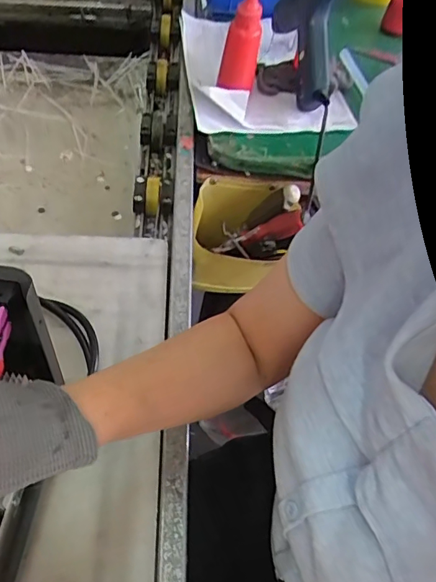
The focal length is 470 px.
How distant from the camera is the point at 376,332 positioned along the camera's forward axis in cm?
26.2

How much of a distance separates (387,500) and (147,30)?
1.224 metres

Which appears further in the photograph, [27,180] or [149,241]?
[27,180]

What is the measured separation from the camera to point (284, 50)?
0.862 metres

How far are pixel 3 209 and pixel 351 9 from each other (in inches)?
26.30

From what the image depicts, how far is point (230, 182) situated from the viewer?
691 mm

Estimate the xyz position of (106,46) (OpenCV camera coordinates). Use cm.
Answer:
(-26.6, -52.7, 119.9)

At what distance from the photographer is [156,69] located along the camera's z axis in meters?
0.877

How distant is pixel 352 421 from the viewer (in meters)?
0.272

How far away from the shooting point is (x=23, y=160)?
0.787m

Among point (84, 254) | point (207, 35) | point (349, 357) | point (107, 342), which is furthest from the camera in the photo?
point (207, 35)

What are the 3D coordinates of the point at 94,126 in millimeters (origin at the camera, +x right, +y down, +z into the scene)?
(-213, -262, 851)

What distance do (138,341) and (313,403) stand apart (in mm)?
225

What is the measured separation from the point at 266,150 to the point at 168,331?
0.306m

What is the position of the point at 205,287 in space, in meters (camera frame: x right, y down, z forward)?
(-0.024, 0.002, 0.784)

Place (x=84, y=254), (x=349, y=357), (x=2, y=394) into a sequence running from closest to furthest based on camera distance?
(x=2, y=394), (x=349, y=357), (x=84, y=254)

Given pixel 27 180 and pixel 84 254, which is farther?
pixel 27 180

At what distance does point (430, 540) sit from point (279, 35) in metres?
0.798

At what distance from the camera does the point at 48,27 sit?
122.2cm

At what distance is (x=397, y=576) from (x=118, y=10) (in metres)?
1.313

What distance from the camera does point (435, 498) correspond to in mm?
201

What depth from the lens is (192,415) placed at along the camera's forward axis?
0.344 m

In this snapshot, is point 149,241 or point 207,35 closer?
point 149,241
